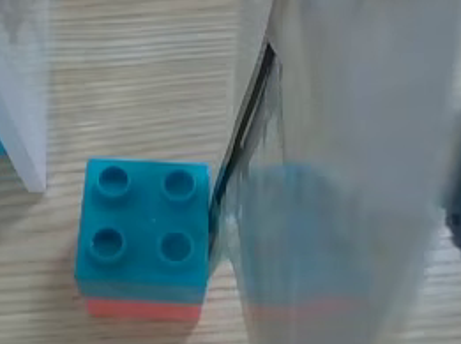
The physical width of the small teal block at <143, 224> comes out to 3.1 centimeters.
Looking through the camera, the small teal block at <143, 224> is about 17.3 centimeters away.
